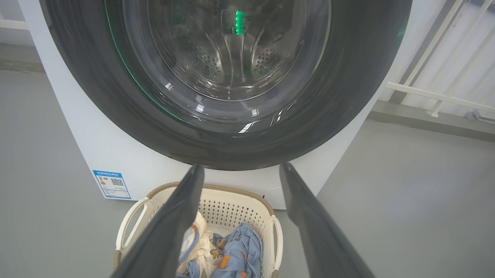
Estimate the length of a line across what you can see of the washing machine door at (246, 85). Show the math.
True size: about 45.3 cm
Opposite edges: (79, 85), (379, 85)
Apparent size = 379 - 79 = 300 px
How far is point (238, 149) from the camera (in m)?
0.370
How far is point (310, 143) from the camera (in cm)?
35.7
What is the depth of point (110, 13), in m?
0.254
